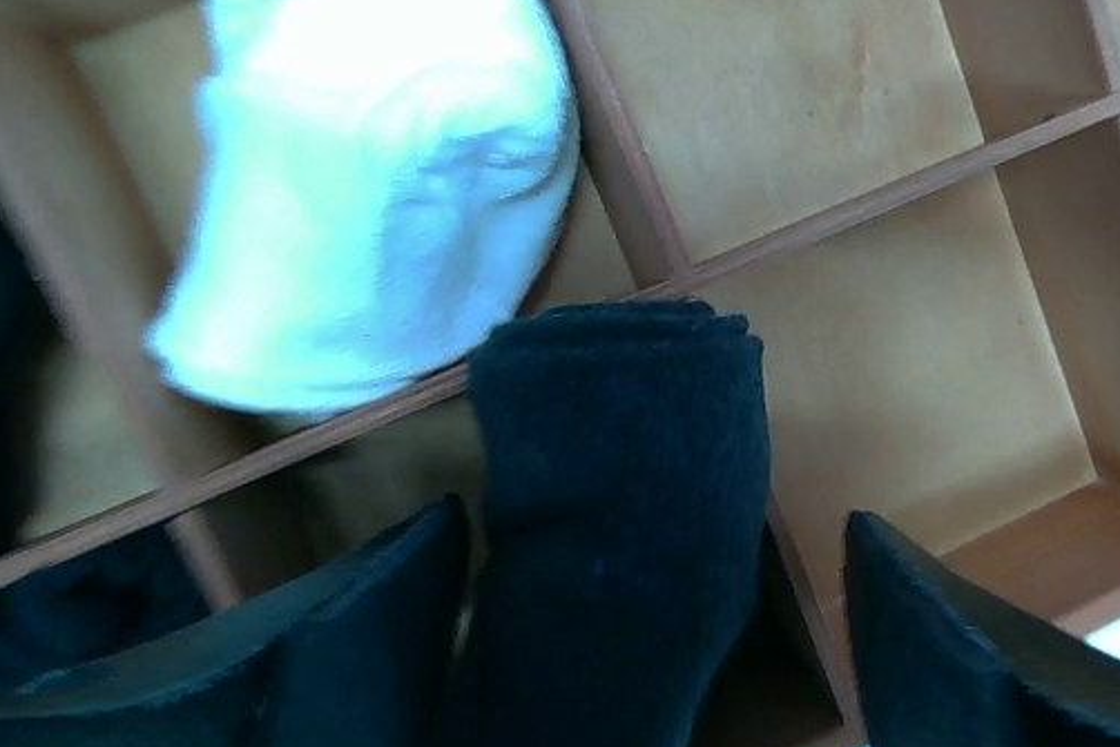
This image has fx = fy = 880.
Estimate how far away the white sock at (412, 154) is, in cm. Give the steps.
Physical size ≈ 6.1 cm
Edge pixels: (197, 119), (573, 180)
Size in pixels = √((573 − 197)² + (180 − 119)²) = 381 px
Depth = focal length × physical size / size in pixels = 880 × 6.1 / 381 = 14.1 cm
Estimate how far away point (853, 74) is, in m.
0.185
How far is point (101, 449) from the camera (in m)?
0.166
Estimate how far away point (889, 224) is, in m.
0.191
